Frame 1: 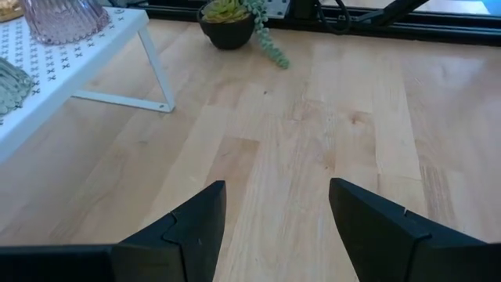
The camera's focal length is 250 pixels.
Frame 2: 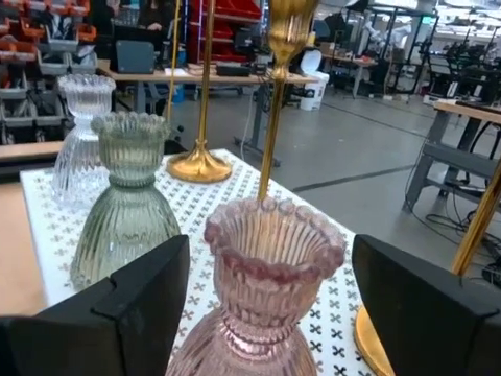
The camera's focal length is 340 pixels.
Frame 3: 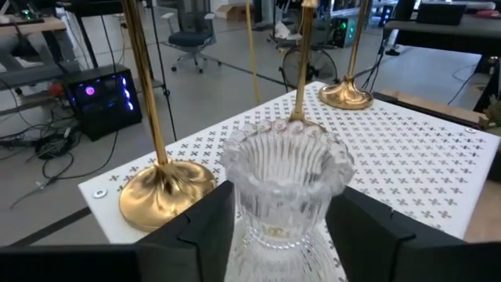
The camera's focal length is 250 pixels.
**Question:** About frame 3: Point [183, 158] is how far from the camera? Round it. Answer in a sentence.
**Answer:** Seen from the camera, point [183, 158] lies at a depth of 9 inches.

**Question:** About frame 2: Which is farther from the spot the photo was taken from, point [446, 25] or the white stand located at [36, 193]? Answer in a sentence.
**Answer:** Depth comparison of point [446, 25] and the white stand located at [36, 193]: the farther is point [446, 25].

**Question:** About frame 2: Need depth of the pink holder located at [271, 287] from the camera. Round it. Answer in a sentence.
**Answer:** The camera is separated from the pink holder located at [271, 287] by 4 inches.

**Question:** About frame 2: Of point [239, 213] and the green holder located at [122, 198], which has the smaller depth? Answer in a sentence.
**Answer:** Point [239, 213] and the green holder located at [122, 198] differ in depth, and the closer of them is point [239, 213].

